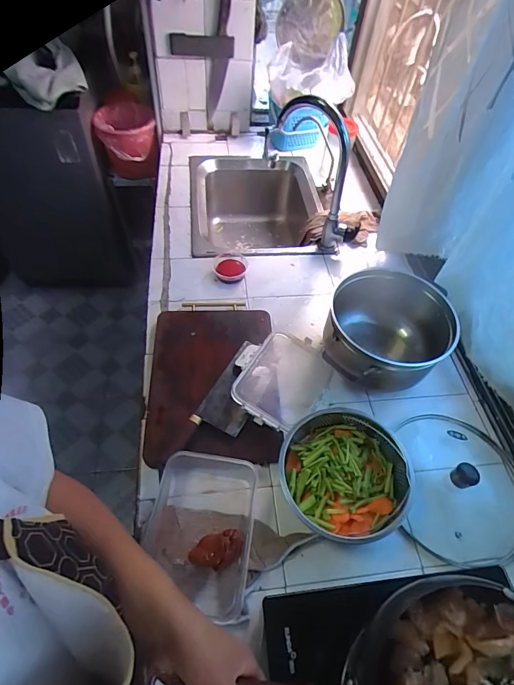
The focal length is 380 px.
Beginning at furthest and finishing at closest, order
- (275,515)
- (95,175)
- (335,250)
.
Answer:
(95,175)
(335,250)
(275,515)

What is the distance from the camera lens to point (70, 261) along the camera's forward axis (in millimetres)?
1702

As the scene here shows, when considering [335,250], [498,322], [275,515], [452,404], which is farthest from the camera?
[335,250]

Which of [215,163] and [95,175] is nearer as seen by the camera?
[215,163]

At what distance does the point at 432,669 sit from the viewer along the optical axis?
1.447 ft

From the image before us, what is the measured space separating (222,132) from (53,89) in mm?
531

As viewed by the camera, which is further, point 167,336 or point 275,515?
point 167,336

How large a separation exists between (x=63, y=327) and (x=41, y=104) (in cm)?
84.2

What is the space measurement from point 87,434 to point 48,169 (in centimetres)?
99.9

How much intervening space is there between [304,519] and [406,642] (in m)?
0.184

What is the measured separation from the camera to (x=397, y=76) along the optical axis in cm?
109.6

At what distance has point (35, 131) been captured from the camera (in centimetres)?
124.0

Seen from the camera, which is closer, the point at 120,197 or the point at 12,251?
the point at 120,197

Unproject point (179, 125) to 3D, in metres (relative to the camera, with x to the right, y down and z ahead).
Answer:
(-0.265, -0.740, 1.288)

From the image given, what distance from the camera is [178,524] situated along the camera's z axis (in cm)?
59.9

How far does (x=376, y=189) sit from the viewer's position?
1204 mm

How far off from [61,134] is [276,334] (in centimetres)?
103.0

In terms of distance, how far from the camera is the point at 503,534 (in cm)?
63.9

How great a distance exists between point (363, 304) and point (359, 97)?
91.5 centimetres

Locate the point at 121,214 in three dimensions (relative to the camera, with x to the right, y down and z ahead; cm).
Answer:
(-53.8, -50.7, 149.5)

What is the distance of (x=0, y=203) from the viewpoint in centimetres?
160.4

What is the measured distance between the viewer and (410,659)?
0.444m

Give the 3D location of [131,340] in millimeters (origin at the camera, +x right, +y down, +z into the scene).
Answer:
(-530, -7, 1595)
